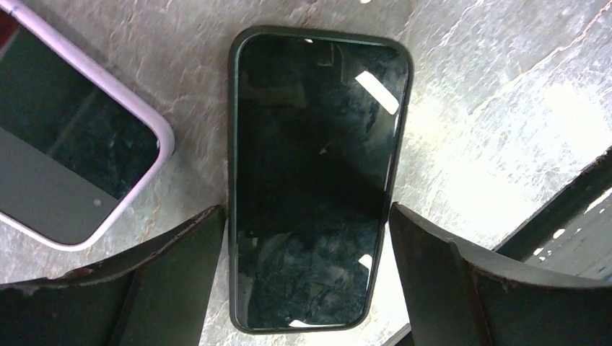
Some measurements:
Is pixel [82, 94] further away from the camera than pixel [511, 58]? Return a boolean.
Answer: False
What distance separates pixel [465, 123] from pixel [152, 182] in inches?
Answer: It comes to 6 inches.
From the viewpoint of this shot, is pixel [122, 189] under 8.7 inches away? Return a boolean.
Answer: True
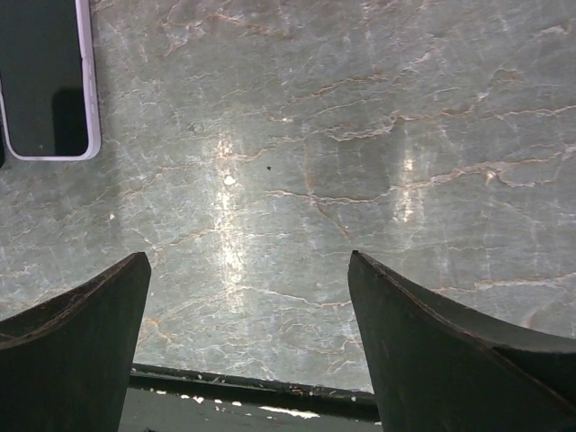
Is pixel [478, 122] further away from the camera than pixel [323, 295]? Return a boolean.
Answer: False
What distance separates pixel [355, 62] from pixel [380, 181] in inches?
Answer: It comes to 3 inches.
From the viewpoint of this shot, is pixel [355, 62] under 20 inches away? Return a boolean.
Answer: True
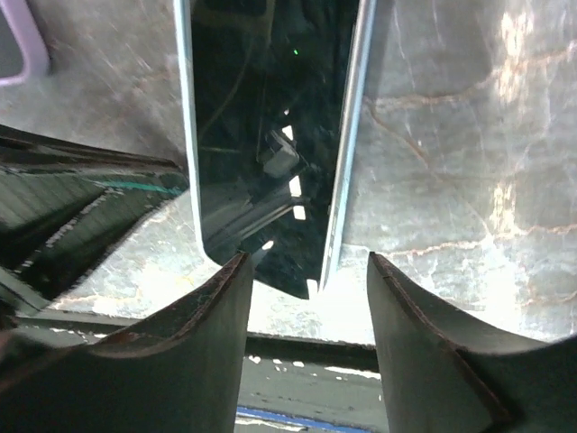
Is pixel [227, 47] further away from the camera than pixel [553, 86]? Return a boolean.
Answer: True
What distance separates pixel [553, 86] from pixel [227, 47] in inches?
Answer: It comes to 5 inches.
From the viewpoint of this shot, is pixel [336, 25] under 3 inches away? Return a boolean.
Answer: False
